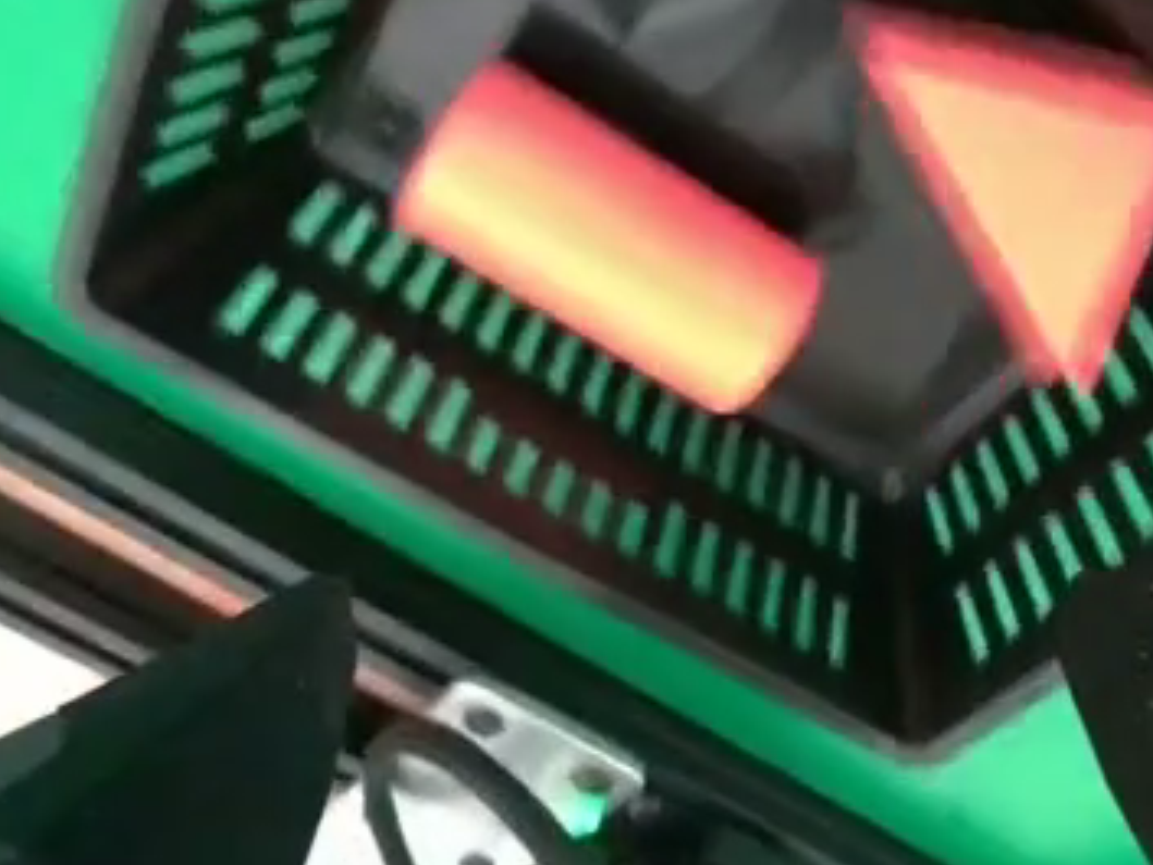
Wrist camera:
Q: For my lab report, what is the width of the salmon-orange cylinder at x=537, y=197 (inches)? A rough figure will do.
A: 1 in
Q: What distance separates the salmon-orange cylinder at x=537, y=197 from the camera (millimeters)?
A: 153 mm
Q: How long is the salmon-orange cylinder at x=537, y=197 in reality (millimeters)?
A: 62 mm
